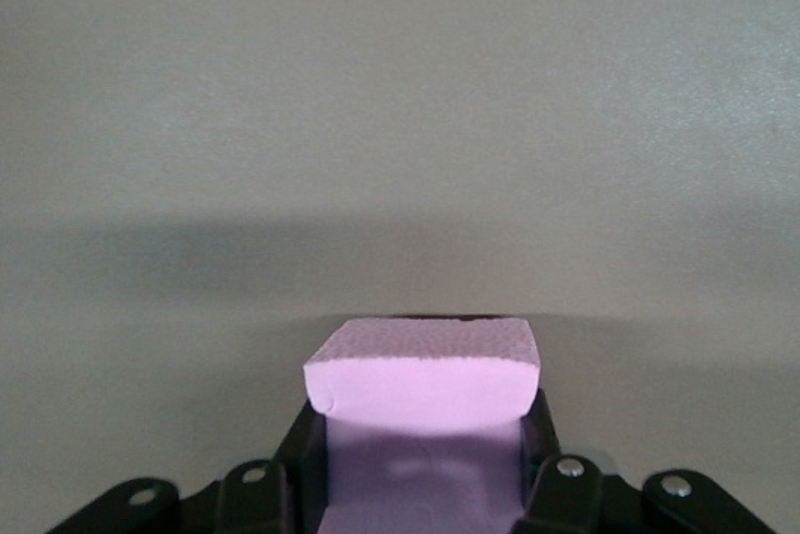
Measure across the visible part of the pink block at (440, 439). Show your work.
Physical size ≈ 4.5 cm
Edges: (327, 439), (519, 439)
Size in pixels = 519 - 327 = 192 px
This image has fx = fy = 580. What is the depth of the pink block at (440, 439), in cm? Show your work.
Distance = focal length * physical size / size in pixels = 580 * 4.5 / 192 = 13.6 cm
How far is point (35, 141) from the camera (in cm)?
21.5
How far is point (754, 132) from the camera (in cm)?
20.0
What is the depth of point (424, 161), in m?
0.21
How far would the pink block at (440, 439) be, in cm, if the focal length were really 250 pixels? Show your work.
Distance = focal length * physical size / size in pixels = 250 * 4.5 / 192 = 5.9 cm
